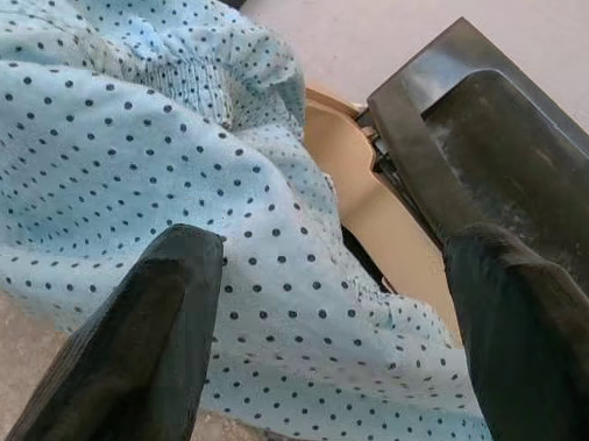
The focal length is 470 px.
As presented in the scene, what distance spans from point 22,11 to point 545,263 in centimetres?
16.7

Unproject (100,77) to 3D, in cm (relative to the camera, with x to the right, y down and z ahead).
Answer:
(-4.9, -3.6, 11.8)

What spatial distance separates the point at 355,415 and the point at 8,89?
14.8 cm

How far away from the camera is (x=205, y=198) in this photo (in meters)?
0.12

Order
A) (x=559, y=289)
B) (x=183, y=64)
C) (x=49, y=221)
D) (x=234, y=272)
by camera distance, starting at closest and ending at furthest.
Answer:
(x=559, y=289), (x=234, y=272), (x=49, y=221), (x=183, y=64)

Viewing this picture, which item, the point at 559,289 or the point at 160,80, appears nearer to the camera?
the point at 559,289

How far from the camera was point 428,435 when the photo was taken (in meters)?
0.17

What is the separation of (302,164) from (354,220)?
360mm

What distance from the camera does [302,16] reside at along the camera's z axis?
761 mm

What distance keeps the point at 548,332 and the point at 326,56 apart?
2.400ft

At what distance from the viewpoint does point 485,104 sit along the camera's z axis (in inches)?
20.40

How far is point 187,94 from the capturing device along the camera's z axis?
0.18m

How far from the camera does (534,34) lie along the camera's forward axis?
0.63 metres

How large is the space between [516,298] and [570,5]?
2.288 feet

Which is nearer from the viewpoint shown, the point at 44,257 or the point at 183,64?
the point at 44,257

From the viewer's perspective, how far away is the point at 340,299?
109mm

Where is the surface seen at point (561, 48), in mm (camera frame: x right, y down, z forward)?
(353, -227, 614)

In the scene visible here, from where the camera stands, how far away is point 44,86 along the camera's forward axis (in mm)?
118

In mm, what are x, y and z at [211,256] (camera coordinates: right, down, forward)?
(-15, 7, 88)

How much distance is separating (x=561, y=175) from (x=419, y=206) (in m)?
0.15

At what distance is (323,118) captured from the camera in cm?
44.0

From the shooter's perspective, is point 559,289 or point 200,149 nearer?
point 559,289

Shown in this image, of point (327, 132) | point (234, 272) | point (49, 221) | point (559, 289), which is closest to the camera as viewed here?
point (559, 289)
